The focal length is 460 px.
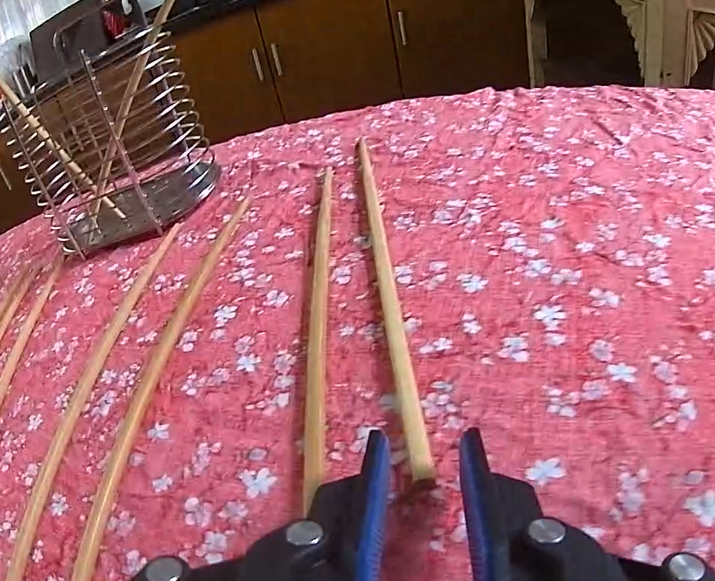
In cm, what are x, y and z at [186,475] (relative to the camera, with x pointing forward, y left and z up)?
(14.9, 6.3, -6.4)

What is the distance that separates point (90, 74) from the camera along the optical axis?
23.1 cm

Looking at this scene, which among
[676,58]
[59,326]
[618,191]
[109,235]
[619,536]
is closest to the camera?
[619,536]

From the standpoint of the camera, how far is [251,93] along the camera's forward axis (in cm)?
133.0

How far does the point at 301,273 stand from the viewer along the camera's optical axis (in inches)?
8.76

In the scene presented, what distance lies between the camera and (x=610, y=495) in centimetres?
10.9

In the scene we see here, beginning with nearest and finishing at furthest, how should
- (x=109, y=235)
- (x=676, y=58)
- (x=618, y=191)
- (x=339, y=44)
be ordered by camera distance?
(x=618, y=191) → (x=109, y=235) → (x=676, y=58) → (x=339, y=44)

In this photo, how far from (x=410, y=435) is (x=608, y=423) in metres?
0.064

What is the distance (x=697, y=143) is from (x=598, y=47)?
116.5 cm

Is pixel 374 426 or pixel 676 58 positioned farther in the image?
pixel 676 58

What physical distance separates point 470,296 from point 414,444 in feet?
0.241

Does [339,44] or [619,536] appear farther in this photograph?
[339,44]

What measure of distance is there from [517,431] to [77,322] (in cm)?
24.9

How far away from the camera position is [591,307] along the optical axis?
16.5 cm

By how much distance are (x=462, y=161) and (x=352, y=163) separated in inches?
2.91

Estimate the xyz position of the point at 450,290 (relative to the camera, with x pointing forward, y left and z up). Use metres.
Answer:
(0.190, -0.039, 0.000)

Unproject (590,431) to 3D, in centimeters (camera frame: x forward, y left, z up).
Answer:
(12.6, -7.2, -4.3)

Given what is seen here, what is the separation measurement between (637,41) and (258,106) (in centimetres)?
110.0

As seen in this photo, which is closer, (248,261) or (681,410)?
(681,410)

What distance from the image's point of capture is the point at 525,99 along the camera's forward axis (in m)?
0.355

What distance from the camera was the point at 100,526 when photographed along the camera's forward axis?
13.5 cm

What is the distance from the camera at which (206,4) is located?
1248mm

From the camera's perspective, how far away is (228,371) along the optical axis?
0.605 feet
